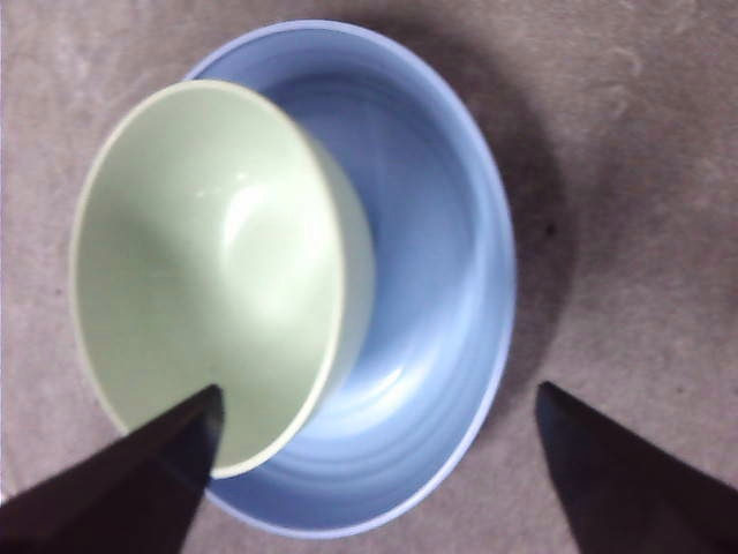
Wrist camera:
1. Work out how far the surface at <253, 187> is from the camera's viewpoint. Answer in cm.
Depth: 23.4cm.
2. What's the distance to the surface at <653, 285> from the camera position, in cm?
16.5cm.
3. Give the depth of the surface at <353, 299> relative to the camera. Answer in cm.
It's about 15.8cm away.
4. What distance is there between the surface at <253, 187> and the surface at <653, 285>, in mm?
Looks like 165mm.
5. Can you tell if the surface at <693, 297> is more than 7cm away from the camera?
Yes.
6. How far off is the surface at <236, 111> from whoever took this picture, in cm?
18.8cm from the camera.
